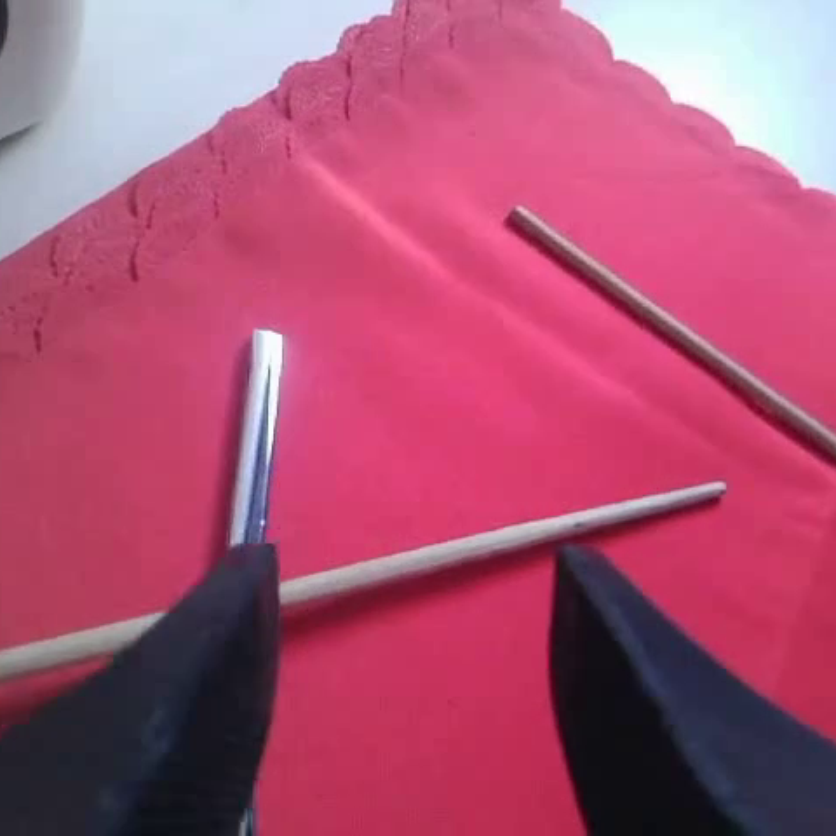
**Question:** Horizontal alignment with the cloth near 49,413 requires moving which way, left or right?
**Answer:** That's left.

**Question:** Ignoring left-right and up-down, how far ahead of the fingers along the tool axis is the cloth near 49,413, in inches?
**Answer:** It's 4.4 inches.

